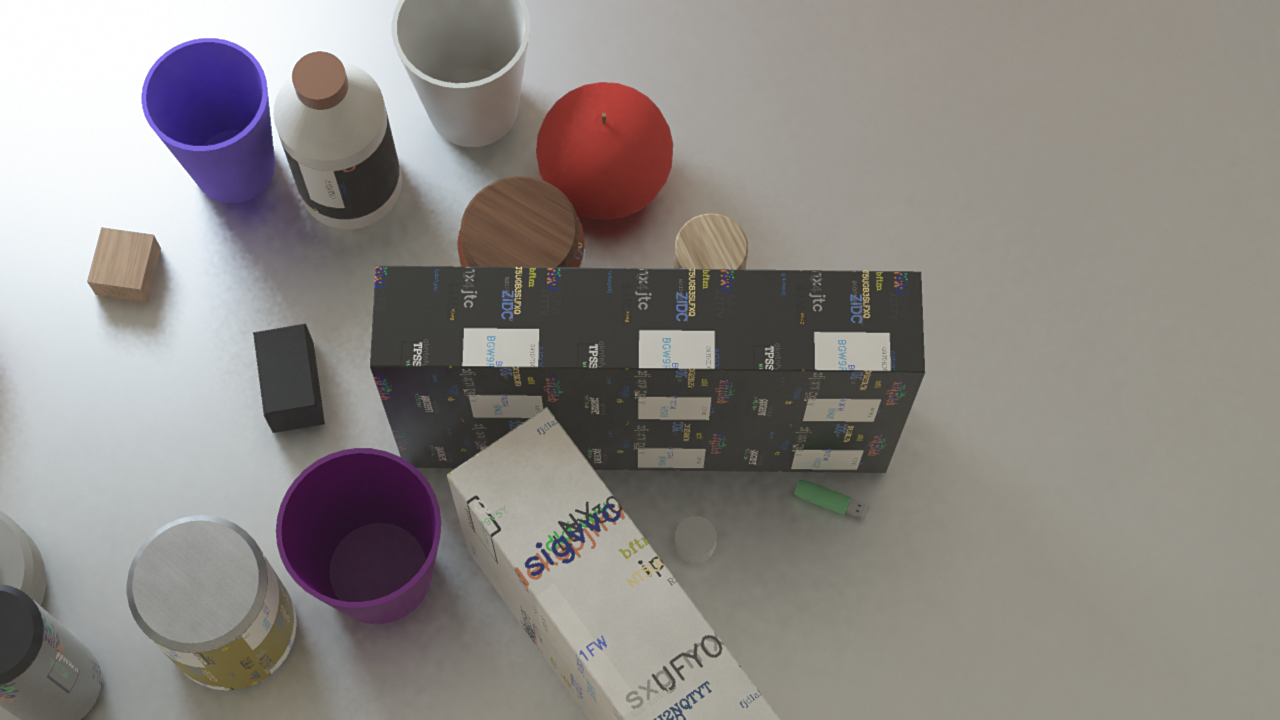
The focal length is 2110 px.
### quick check: the can @ (212, 602) or the spot at (1247, 63) closer to cam?
the can @ (212, 602)

### How far does the spot at (365, 338) lie from the point of view of this shot?
1.27 m

### i need the depth for the cup @ (213, 111)
1.29 m

### Measure the can @ (212, 602) to the spot at (1247, 63), straight line.
0.72 m

### Could you estimate how far the spot at (337, 621) is from the camera?
1.21 m

